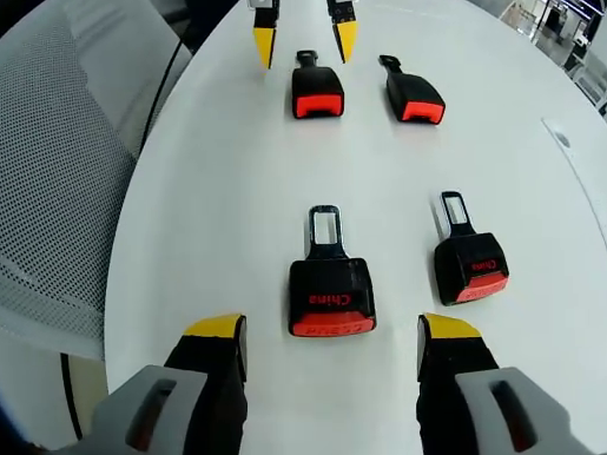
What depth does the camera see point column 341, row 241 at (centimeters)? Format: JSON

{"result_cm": 17.4}

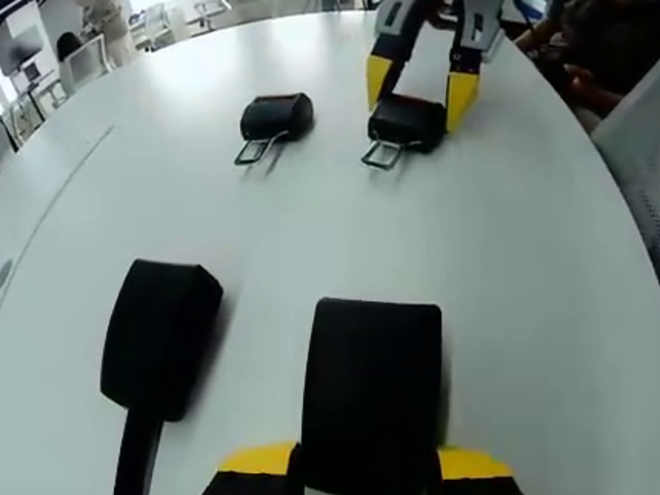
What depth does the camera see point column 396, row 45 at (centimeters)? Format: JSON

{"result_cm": 22.0}

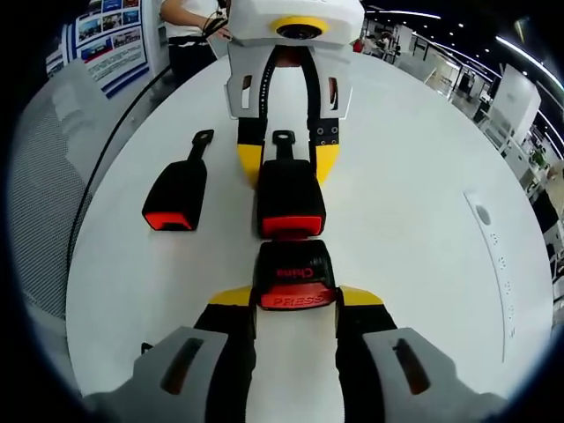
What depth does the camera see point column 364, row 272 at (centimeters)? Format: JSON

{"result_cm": 14.0}

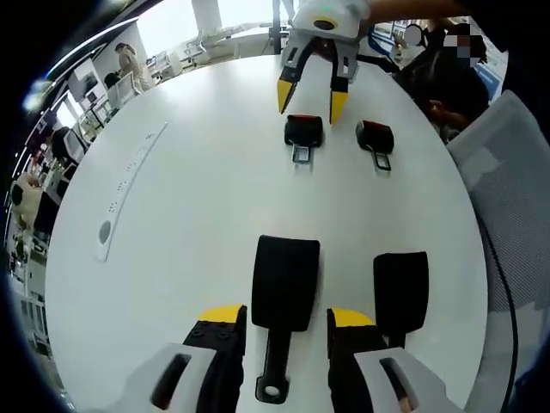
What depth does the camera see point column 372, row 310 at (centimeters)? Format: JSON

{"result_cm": 13.9}

